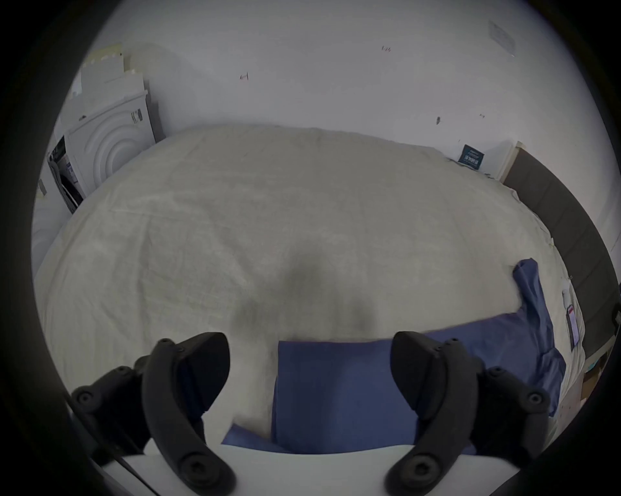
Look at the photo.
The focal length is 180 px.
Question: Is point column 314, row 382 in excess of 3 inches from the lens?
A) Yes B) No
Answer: A) Yes

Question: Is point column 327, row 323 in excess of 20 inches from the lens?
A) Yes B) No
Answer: B) No

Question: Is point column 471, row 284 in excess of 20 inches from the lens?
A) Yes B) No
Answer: B) No

